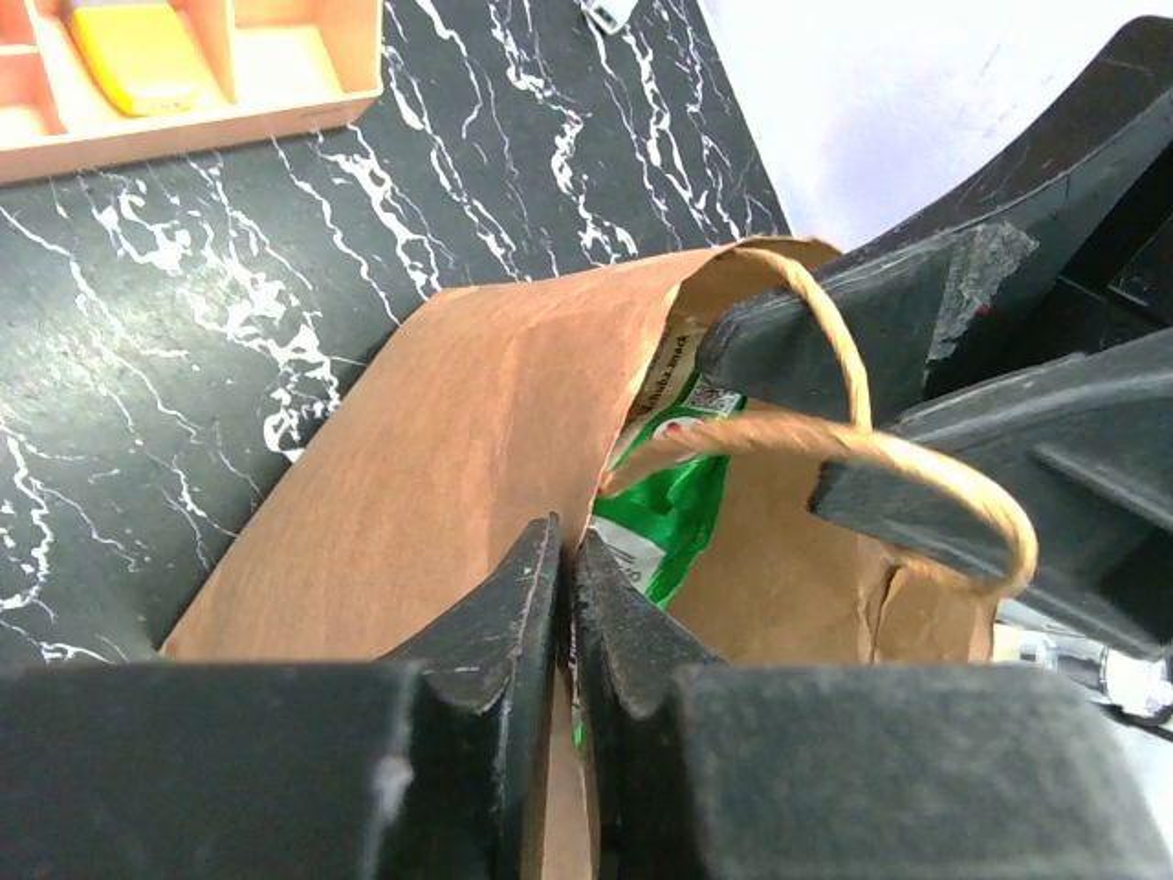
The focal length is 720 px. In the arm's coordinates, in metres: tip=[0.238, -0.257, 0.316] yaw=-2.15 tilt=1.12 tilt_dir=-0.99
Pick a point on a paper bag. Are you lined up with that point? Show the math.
Paper bag: pixel (400, 545)
Going straight down, the gripper lands at: (457, 532)
Error right in the picture ≈ -0.002 m
Error up in the picture ≈ -0.004 m
Picture right, in the arm's axes = (cos(yaw), sin(yaw)) = (cos(-2.15), sin(-2.15)) = (-0.547, -0.837)
Picture up, in the arm's axes = (-sin(yaw), cos(yaw)) = (0.837, -0.547)
Move = error right × picture right + error up × picture up = -0.002 × (-0.547, -0.837) + (-0.004) × (0.837, -0.547) = (-0.002, 0.004) m
New position = tip + move = (0.238, -0.257) + (-0.002, 0.004) = (0.236, -0.253) m
Distance to move = √((-0.002)² + 0.004²) = 0.004 m
Lined up (within 0.02 m)? 0.004 < 0.02, so yes
